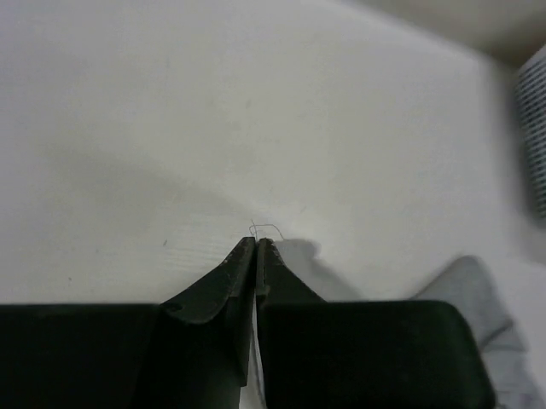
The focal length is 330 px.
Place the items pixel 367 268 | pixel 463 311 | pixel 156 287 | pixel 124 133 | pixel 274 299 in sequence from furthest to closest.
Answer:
pixel 463 311
pixel 367 268
pixel 124 133
pixel 156 287
pixel 274 299

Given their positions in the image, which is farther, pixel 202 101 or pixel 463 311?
pixel 463 311

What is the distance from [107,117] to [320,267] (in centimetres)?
26.5

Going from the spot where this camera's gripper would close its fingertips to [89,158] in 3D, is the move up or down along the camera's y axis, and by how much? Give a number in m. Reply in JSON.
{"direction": "up", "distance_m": 0.063}

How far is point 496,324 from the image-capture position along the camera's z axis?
45.2cm

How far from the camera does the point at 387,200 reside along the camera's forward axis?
42.9 cm

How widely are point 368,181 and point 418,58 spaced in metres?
0.264

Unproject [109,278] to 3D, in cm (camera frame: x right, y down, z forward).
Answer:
(-13.4, 5.9, 28.2)

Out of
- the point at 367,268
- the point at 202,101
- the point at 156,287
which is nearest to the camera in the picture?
the point at 156,287

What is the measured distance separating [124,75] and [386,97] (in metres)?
0.350

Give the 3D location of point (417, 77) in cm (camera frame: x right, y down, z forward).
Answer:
(23.8, -20.8, 52.1)

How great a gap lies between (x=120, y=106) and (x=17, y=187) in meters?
0.117

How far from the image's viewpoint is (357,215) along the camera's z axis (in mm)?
404

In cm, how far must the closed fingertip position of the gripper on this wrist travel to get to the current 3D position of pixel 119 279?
18.8

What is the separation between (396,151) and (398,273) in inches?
6.62

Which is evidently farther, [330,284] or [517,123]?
[517,123]

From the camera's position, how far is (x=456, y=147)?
51.5cm

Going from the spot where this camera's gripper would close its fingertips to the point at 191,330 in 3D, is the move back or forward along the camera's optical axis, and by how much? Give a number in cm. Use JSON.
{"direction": "back", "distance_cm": 10.7}

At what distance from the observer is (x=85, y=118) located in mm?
307

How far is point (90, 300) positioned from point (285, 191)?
0.216 metres

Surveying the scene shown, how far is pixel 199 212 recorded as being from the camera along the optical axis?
32.7 cm

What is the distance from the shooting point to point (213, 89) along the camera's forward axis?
369 millimetres

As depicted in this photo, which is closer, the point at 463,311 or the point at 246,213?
the point at 246,213

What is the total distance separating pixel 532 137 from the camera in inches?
20.49

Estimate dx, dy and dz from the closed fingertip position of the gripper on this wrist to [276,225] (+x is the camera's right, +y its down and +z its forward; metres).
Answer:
(0.016, 0.001, 0.208)

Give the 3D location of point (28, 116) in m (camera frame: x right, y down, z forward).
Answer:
(-0.209, -0.082, 0.289)

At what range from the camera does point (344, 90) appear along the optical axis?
449 mm
